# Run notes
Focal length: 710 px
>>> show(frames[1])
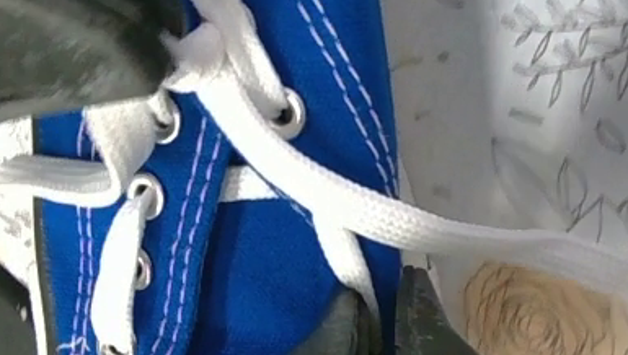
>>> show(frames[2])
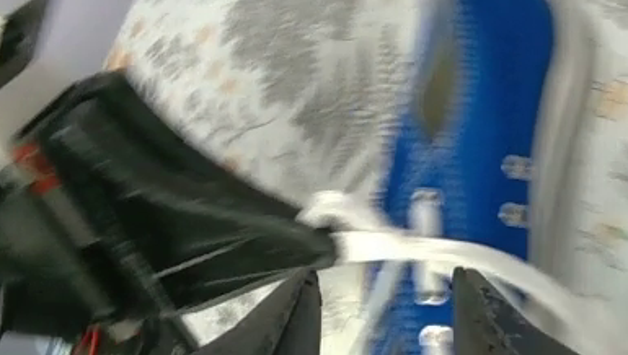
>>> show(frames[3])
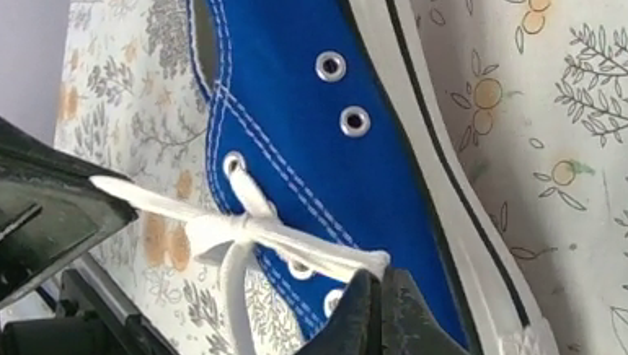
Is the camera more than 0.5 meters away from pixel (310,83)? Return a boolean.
false

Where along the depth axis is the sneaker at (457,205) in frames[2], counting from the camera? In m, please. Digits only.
0.248

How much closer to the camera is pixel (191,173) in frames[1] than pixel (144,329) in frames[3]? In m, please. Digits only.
0.353

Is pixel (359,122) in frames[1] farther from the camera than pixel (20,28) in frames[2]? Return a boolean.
false

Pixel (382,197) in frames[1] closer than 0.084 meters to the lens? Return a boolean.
false

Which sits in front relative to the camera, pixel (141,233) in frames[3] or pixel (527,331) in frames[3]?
pixel (527,331) in frames[3]

